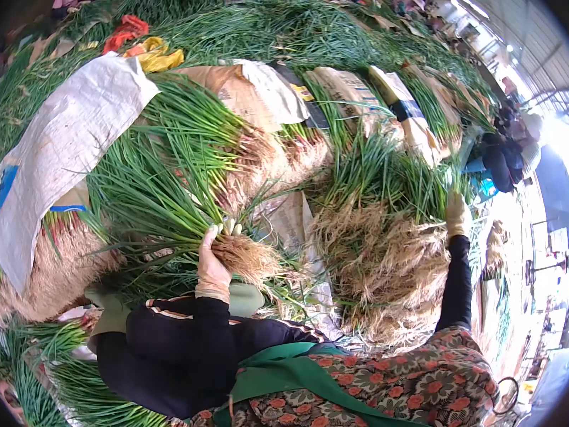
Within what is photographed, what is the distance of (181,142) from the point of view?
54.9cm

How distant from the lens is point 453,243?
0.38 meters

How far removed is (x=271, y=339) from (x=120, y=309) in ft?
1.53

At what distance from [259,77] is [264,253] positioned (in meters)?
0.76

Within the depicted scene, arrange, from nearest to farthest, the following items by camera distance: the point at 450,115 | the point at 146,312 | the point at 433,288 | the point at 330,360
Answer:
the point at 330,360, the point at 146,312, the point at 433,288, the point at 450,115

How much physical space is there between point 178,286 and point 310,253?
479 mm

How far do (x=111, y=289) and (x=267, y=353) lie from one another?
1.862 feet

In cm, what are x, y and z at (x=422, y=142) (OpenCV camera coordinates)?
(72.8, -37.6, 94.3)

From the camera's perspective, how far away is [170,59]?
0.76 m

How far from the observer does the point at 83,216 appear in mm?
407

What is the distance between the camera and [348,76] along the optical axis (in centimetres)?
91.4

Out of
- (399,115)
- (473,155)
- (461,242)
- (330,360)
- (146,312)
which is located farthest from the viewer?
(473,155)

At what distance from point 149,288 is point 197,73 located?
0.75 metres

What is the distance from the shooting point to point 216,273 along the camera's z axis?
39.4cm

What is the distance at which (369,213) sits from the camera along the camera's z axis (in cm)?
72.1

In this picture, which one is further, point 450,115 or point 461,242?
point 450,115

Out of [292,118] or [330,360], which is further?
[292,118]

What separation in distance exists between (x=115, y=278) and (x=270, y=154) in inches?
25.67

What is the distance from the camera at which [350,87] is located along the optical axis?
871 mm

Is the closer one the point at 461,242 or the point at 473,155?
the point at 461,242

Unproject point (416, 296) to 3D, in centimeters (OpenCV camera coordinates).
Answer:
(41.7, 26.1, 56.3)

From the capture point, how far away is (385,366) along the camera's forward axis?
20.2 cm

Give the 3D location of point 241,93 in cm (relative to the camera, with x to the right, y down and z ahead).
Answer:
(-14.7, -42.0, 67.2)
